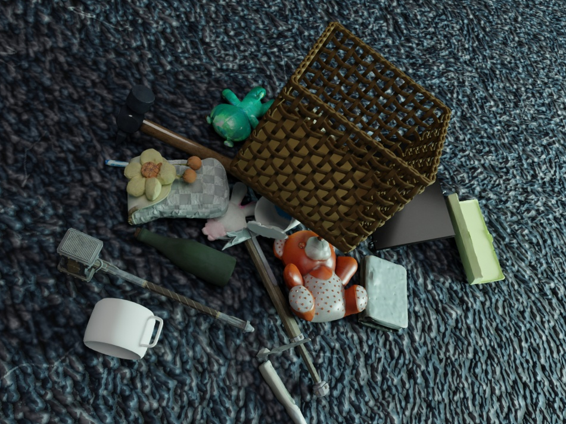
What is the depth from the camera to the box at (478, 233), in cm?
115.4
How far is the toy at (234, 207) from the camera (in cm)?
98.5
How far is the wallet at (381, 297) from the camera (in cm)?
102.5
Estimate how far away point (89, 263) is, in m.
0.838
